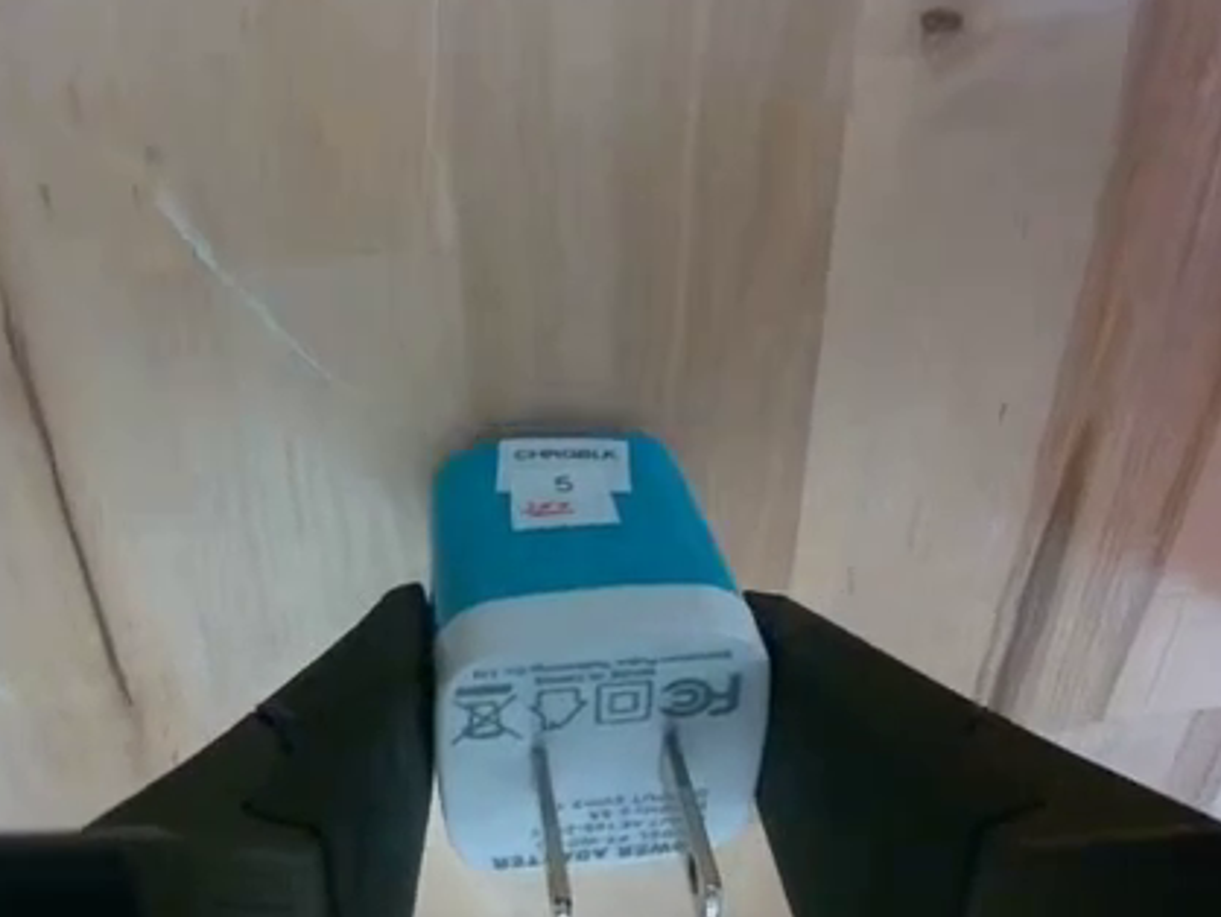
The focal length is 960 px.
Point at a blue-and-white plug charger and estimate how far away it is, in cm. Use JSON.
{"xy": [591, 661], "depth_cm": 8.9}
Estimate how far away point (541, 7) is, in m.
0.10
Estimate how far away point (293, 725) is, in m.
0.07
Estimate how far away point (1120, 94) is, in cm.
10.9
